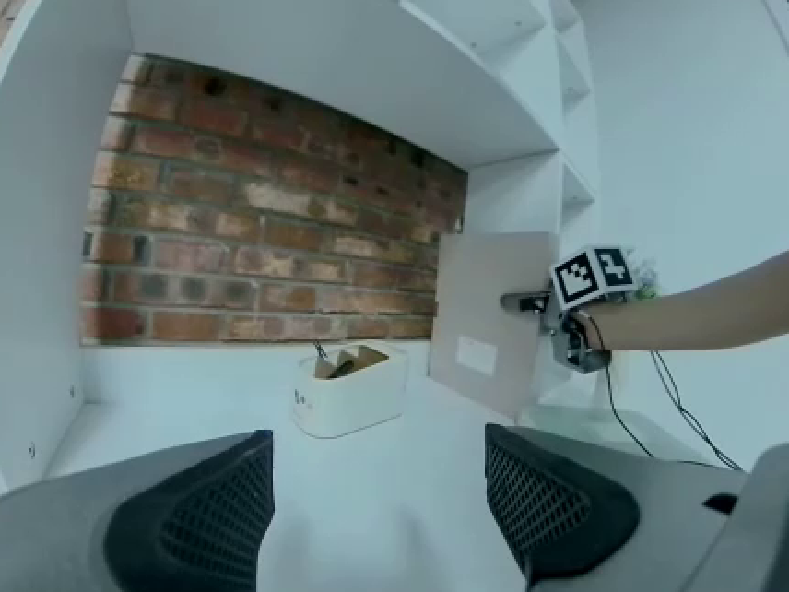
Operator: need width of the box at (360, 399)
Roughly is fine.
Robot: 17 cm
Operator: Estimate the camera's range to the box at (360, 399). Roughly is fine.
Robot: 36 cm
